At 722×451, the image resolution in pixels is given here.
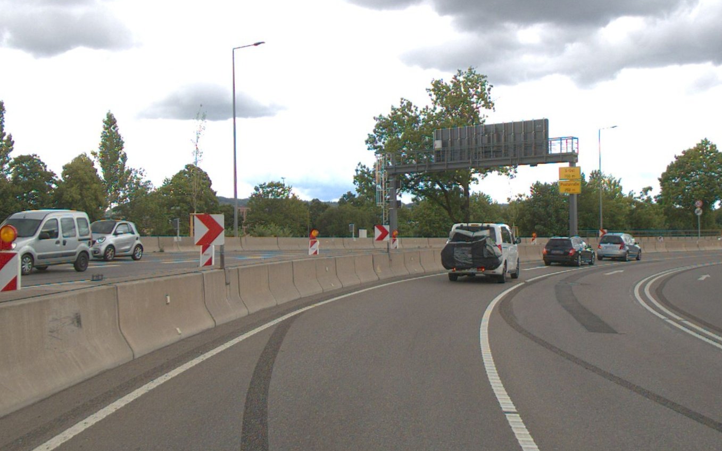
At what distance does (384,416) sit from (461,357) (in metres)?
3.77

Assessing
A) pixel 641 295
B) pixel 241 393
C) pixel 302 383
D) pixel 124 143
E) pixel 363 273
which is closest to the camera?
pixel 241 393

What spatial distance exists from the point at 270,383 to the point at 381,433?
226 centimetres

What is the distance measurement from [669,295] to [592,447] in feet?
63.6

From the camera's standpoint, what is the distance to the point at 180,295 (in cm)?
1208

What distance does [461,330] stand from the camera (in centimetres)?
1417

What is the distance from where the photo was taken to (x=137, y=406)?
7.42 meters

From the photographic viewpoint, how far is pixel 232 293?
1481 centimetres

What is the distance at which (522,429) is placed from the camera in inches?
274

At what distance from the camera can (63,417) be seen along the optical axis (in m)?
6.92

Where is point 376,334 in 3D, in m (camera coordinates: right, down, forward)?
(0.25, 1.61, 13.26)

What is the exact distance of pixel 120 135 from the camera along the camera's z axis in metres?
43.6

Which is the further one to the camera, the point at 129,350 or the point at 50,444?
the point at 129,350

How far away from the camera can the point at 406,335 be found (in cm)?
1321

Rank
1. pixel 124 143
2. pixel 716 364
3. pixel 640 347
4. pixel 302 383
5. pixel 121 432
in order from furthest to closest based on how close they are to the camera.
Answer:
1. pixel 124 143
2. pixel 640 347
3. pixel 716 364
4. pixel 302 383
5. pixel 121 432

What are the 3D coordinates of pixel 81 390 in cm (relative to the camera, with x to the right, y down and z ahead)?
(-261, 147, 801)

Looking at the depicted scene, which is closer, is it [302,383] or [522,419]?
[522,419]

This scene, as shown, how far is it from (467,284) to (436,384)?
17.6 metres

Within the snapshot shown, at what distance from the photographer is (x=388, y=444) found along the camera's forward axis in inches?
252

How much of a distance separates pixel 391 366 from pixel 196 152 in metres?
39.5

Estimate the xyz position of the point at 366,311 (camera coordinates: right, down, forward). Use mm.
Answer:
(103, 1611, 16739)

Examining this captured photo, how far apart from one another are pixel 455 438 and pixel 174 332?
224 inches

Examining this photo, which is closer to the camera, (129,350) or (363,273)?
(129,350)
